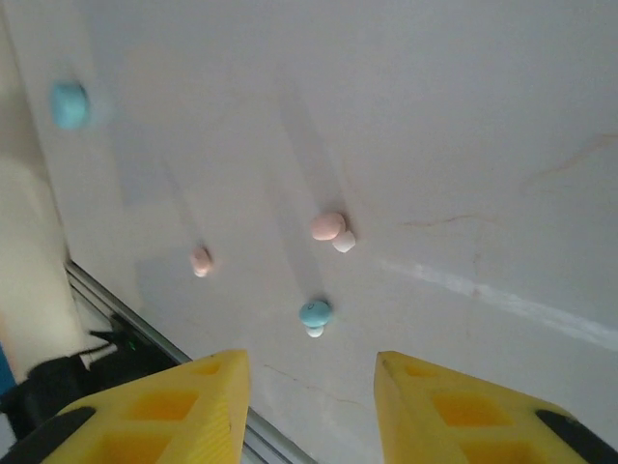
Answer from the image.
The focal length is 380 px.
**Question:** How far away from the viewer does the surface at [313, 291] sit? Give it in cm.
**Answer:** ~24.3 centimetres.

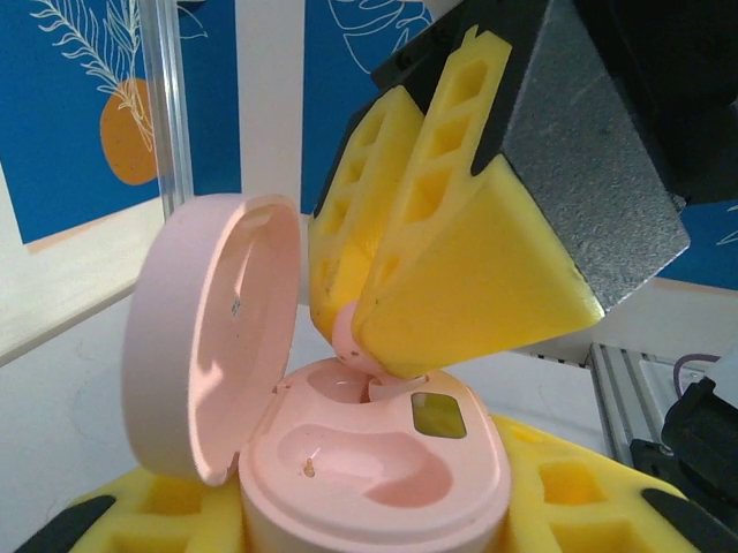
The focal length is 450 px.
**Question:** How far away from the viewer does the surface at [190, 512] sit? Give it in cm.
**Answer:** ~6.3 centimetres.

